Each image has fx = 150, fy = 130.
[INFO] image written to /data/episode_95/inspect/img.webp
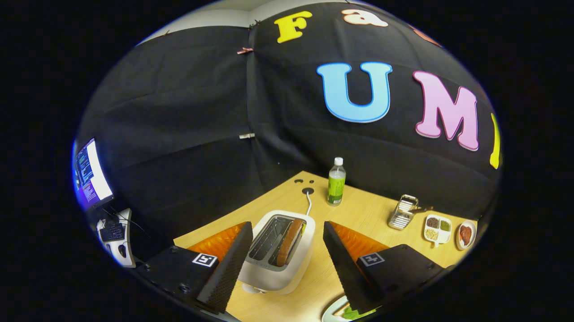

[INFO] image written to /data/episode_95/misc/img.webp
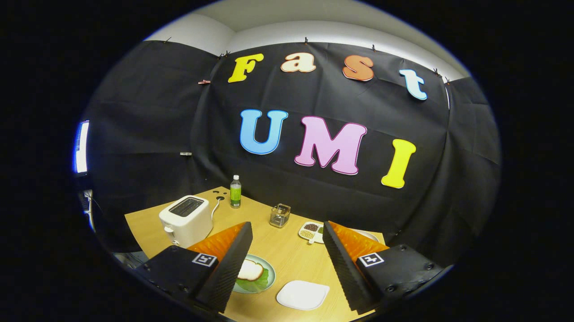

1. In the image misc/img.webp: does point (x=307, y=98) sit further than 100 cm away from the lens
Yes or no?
No.
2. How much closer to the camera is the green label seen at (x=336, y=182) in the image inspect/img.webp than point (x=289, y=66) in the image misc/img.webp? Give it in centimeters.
24.2 cm.
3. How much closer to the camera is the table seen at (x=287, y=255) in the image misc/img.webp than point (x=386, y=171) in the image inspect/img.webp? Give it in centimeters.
7.7 cm.
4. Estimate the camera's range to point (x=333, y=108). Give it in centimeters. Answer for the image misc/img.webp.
71.5 cm.
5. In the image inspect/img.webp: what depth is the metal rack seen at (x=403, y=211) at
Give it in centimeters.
36.0 cm.
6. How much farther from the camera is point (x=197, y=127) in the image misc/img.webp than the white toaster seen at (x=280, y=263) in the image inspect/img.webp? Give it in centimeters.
85.2 cm.
